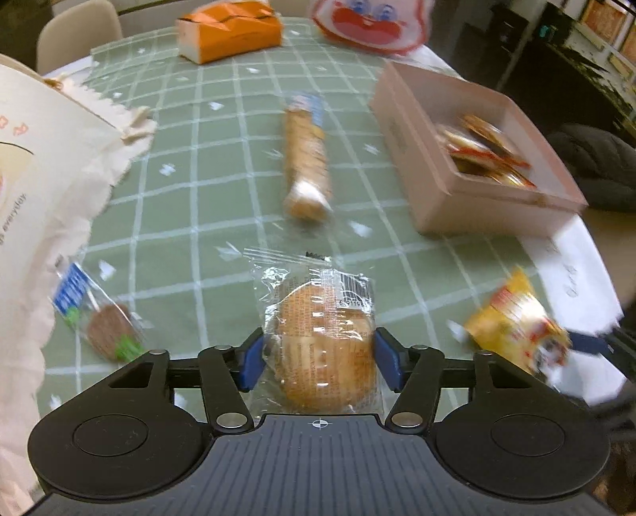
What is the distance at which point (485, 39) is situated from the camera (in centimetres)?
139.6

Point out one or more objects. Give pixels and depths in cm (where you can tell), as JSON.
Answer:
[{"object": "long biscuit pack", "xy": [306, 158], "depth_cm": 22.4}, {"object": "small wrapped chocolate snack", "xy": [102, 322], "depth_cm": 15.4}, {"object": "clear-wrapped round cake", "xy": [324, 344]}, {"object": "cream paper bag", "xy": [43, 171]}, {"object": "orange tissue pack", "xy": [230, 27], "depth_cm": 32.2}]

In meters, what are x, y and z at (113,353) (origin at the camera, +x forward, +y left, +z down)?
(0.150, 0.132, 0.059)

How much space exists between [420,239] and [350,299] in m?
0.12

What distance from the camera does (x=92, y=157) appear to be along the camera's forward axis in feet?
0.69

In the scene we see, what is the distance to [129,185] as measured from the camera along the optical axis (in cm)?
22.4

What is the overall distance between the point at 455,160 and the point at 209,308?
9.96 inches

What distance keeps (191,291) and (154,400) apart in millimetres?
135

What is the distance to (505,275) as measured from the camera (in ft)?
0.76

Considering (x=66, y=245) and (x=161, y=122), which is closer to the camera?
(x=66, y=245)

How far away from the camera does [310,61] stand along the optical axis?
38.3 centimetres

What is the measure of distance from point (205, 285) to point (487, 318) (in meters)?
0.20

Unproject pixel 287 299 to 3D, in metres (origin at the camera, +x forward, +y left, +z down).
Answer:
(0.145, 0.015, 0.018)

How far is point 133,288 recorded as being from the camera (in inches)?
7.12

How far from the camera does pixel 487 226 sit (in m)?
0.24

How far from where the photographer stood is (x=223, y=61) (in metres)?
0.36

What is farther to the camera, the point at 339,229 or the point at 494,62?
the point at 494,62

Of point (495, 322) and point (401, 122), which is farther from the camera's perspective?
point (401, 122)
